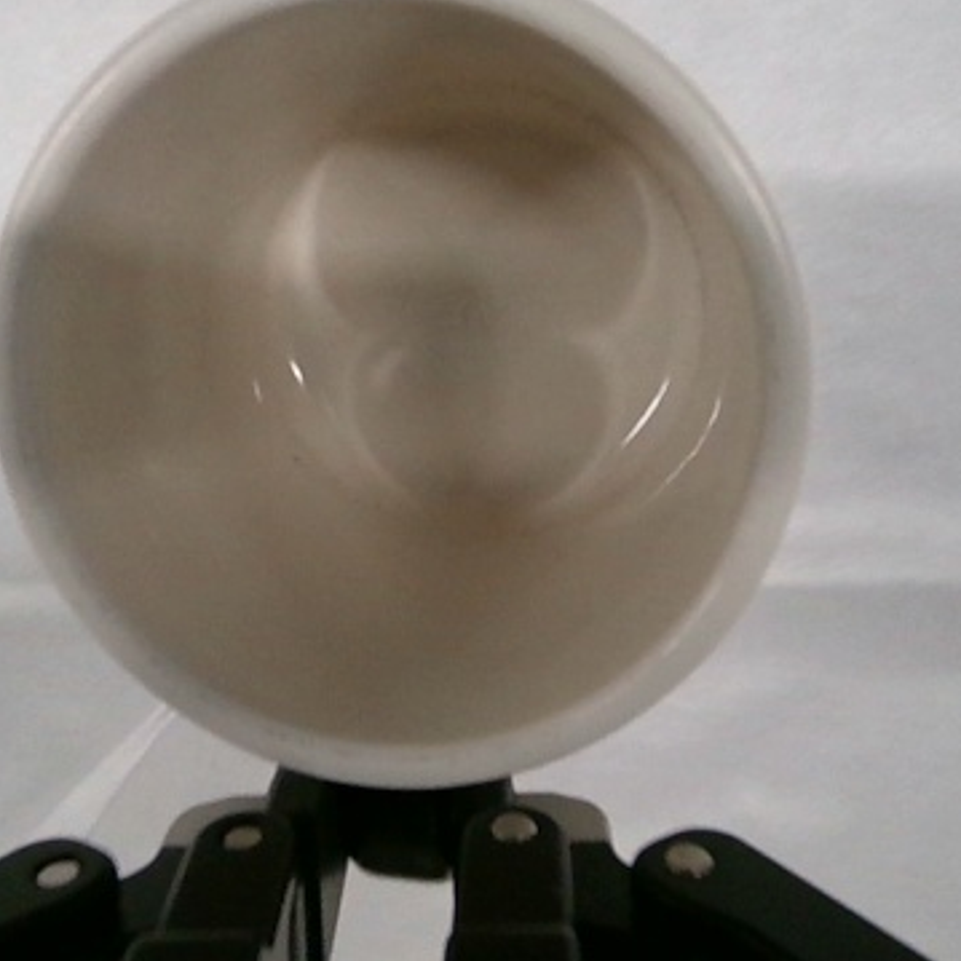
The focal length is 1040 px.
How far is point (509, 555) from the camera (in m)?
0.19
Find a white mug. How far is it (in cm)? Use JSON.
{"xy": [402, 376], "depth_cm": 19.1}
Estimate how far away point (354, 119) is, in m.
0.18
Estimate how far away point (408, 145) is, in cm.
18.2
